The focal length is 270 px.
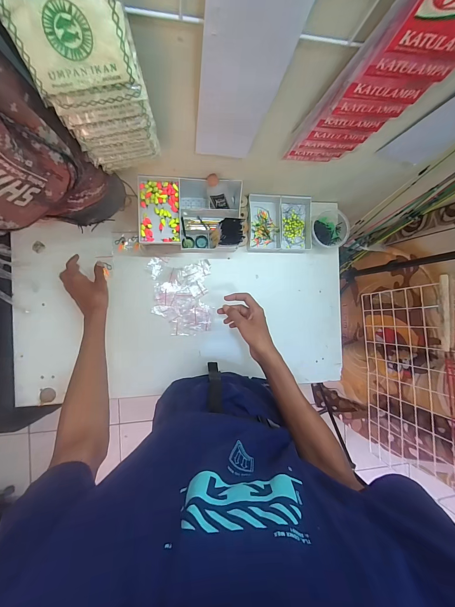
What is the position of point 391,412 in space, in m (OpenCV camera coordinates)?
(0.554, 0.369, 0.909)

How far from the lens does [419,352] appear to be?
87.0cm

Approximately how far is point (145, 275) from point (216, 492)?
514 mm

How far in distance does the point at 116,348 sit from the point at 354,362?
0.98 meters

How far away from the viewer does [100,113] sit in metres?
0.30

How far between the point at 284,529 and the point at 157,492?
137 mm

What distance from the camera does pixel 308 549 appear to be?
210mm

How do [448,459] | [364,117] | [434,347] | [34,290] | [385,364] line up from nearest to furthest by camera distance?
[364,117] → [34,290] → [448,459] → [434,347] → [385,364]

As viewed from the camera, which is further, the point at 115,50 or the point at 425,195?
the point at 425,195

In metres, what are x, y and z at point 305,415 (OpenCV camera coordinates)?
(0.131, 0.188, 0.452)

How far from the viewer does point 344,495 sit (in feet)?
0.97

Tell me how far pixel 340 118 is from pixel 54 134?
36.4cm

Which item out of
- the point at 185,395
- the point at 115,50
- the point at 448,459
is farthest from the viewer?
the point at 448,459

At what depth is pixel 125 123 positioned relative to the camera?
0.33 m

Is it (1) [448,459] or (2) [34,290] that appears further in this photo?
(1) [448,459]

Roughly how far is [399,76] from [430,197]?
1.081ft

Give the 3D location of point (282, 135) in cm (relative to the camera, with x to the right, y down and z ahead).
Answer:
(9.5, -28.9, 46.4)

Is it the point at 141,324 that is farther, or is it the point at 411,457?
the point at 411,457

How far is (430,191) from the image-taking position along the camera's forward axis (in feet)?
1.74

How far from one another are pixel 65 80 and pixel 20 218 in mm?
191

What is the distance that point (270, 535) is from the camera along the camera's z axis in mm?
215

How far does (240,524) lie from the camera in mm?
224

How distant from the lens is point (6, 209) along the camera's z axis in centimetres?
33.7
